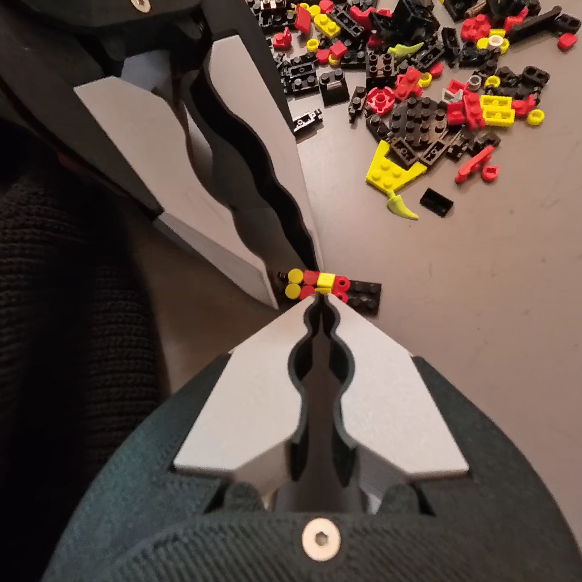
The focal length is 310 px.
Depth of the spot at pixel (162, 94) from the viewer in inches? Roughly is fine. Leave out the unit.
6
Which is the closer of the two, the spot at pixel (305, 217) or the spot at pixel (145, 165)?
spot at pixel (145, 165)
Could you check which is nearer to the camera, the spot at pixel (288, 31) or the spot at pixel (188, 43)?
spot at pixel (188, 43)
what's the real distance the spot at pixel (288, 31) to the spot at pixel (188, 43)
I need it in inches. Roughly is fine. Leave out the unit.
4
What distance separates the spot at pixel (526, 404) from the camera in inches? Roughly is fine. Leave out the unit.
5
Depth of the spot at pixel (556, 490) from the viewer in inches? Roughly is fine. Leave out the unit.
5
How far is the spot at pixel (162, 94) from the spot at pixel (556, 490) in inches? Roughly is fine. Leave out the unit.
9
